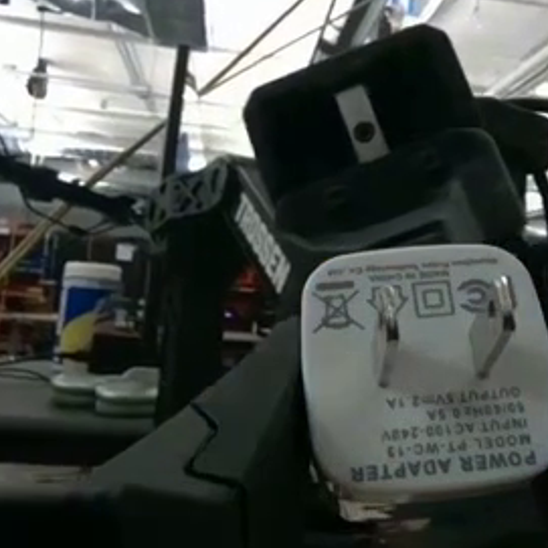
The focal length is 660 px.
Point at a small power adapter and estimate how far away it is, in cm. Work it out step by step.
Pixel: (431, 377)
Opposite edges: (414, 247), (446, 494)
Size in pixels = √((446 − 414)² + (494 − 247)²) = 249 px
Actual size ≈ 3.3 cm
Distance from the camera = focal length × actual size / size in pixels = 660 × 3.3 / 249 = 8.7 cm
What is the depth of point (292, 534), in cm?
8.9
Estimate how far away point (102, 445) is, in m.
0.810
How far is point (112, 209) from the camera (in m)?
1.078
